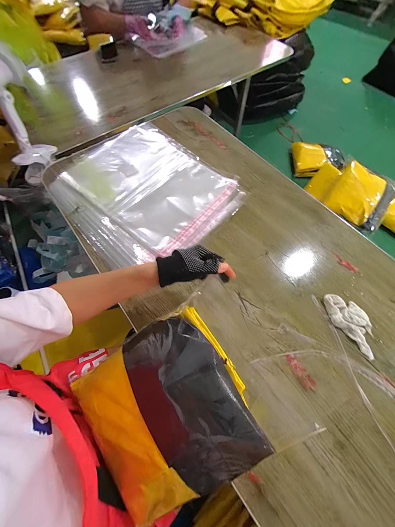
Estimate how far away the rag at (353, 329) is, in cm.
44.1
